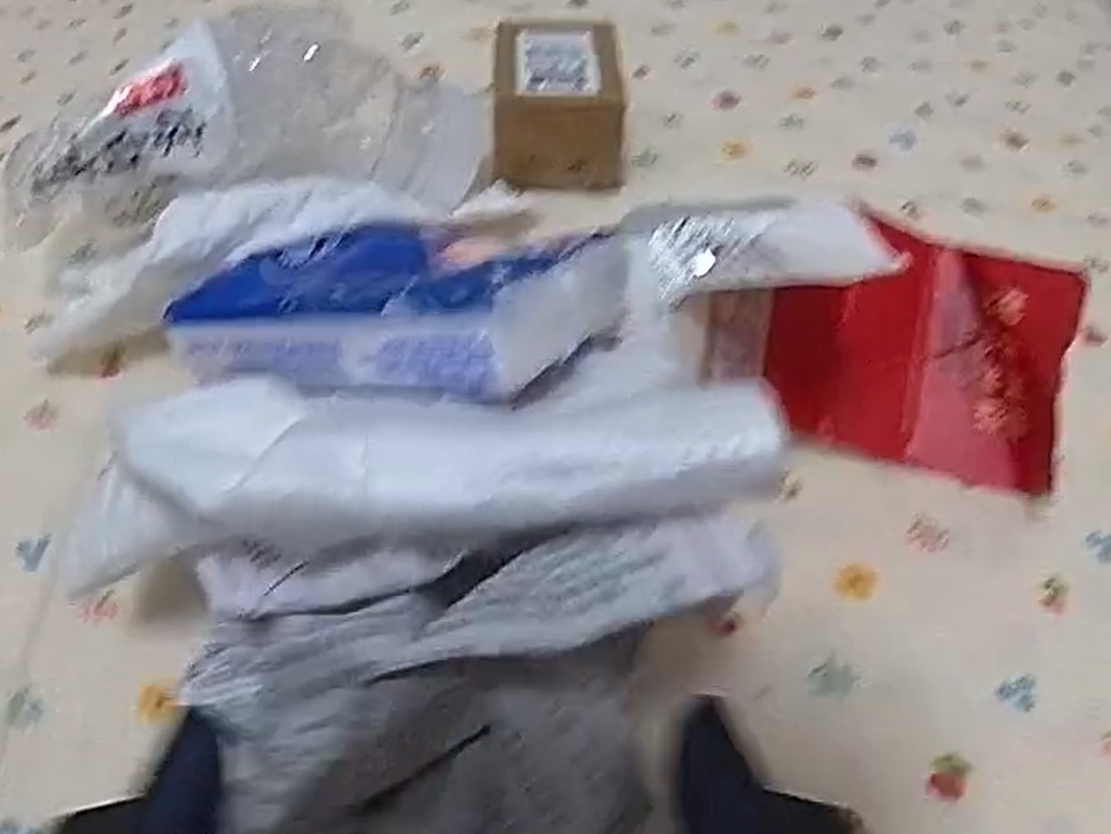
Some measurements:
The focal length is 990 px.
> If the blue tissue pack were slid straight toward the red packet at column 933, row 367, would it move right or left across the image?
right
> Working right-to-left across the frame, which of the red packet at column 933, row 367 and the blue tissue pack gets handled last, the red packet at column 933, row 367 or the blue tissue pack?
the blue tissue pack
